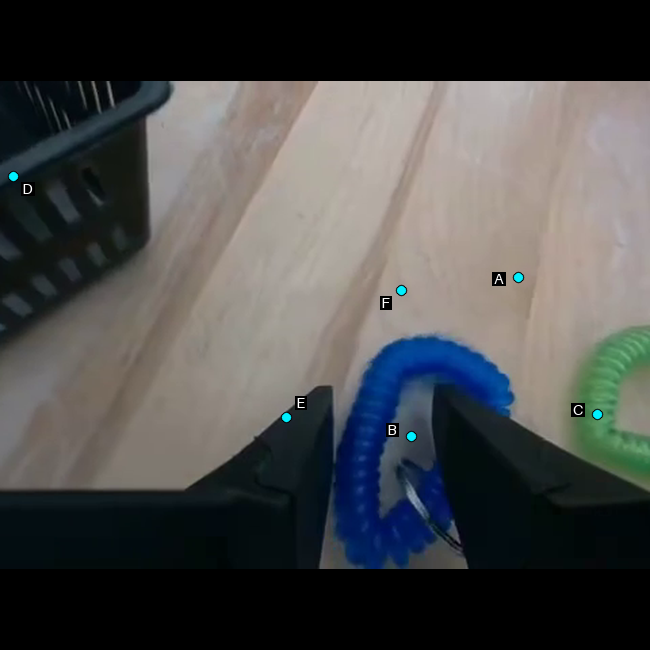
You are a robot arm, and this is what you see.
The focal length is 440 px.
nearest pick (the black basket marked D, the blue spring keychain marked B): The black basket.
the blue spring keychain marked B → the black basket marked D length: 9.8 centimetres.
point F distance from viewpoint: 12.5 centimetres.
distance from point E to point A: 8.5 centimetres.
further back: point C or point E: Point C.
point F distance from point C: 6.0 centimetres.
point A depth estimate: 12.9 centimetres.
